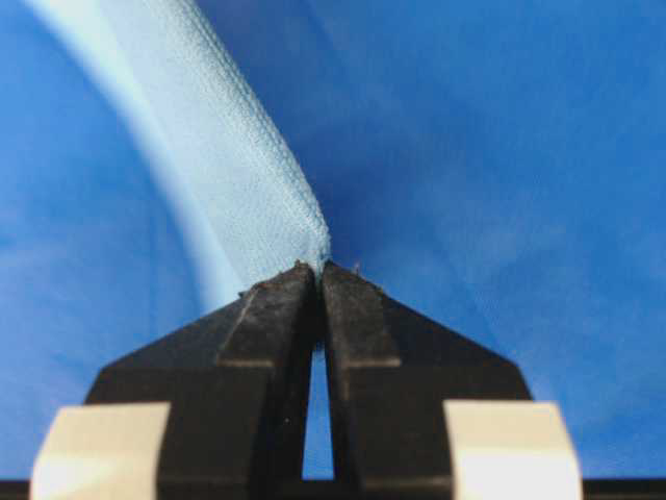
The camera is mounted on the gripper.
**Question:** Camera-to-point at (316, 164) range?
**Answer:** I'd say 30.1 centimeters.

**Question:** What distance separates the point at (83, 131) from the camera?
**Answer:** Depth: 28.8 centimeters.

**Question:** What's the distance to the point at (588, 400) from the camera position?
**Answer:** I'd estimate 28.3 centimeters.

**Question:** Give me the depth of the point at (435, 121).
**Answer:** About 30.6 centimeters from the camera.

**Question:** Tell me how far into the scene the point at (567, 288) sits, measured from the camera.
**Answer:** It's roughly 29.2 centimeters from the lens.

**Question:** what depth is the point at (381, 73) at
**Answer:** Approximately 31.0 centimeters.

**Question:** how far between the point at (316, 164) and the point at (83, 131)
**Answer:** That's roughly 10.1 centimeters.

